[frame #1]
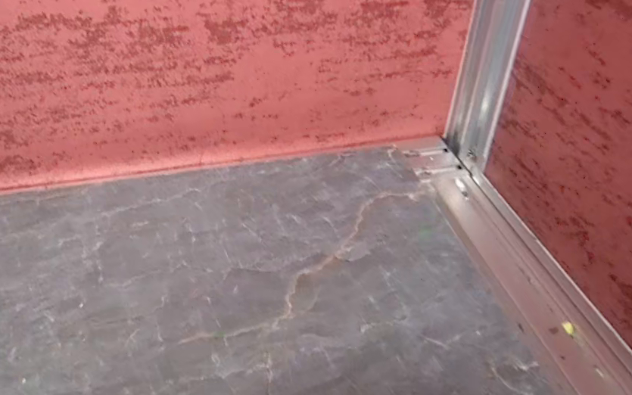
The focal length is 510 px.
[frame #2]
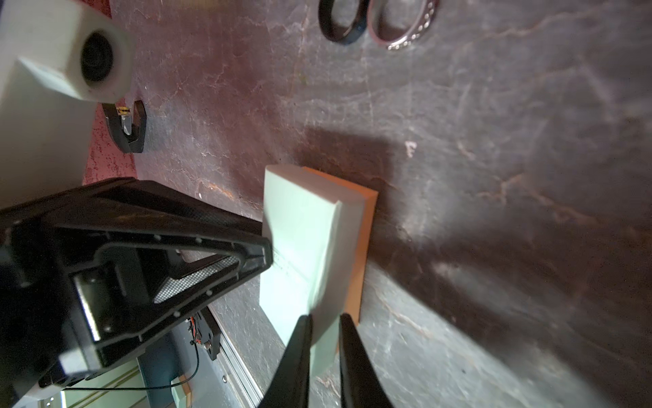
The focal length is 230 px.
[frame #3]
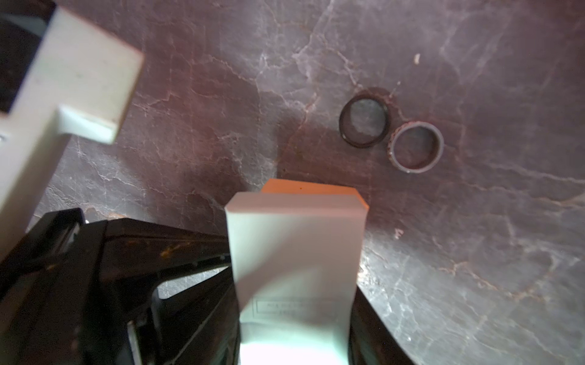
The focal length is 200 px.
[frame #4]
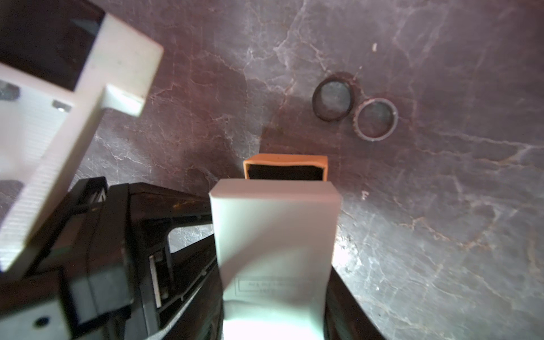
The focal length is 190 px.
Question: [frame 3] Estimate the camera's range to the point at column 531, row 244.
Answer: 10 cm.

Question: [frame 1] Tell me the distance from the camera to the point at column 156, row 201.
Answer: 44 cm.

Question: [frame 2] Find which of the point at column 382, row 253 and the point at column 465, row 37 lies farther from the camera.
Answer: The point at column 382, row 253.

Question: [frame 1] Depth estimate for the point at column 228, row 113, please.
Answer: 49 cm.

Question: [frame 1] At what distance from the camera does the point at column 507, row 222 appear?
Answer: 49 cm.

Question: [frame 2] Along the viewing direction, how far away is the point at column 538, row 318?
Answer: 7 cm.

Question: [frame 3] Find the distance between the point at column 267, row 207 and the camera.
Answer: 7 cm.

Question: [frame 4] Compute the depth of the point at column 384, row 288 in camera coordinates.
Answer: 13 cm.

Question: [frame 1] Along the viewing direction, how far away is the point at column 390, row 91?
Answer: 53 cm.

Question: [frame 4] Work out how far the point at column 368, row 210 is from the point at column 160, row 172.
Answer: 17 cm.

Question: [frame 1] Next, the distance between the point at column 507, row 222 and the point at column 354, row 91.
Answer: 18 cm.

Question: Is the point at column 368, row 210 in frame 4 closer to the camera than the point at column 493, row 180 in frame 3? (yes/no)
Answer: No.

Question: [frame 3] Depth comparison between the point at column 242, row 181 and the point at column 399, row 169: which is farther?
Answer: The point at column 242, row 181.

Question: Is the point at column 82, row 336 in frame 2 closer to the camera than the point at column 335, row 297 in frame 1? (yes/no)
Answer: Yes.

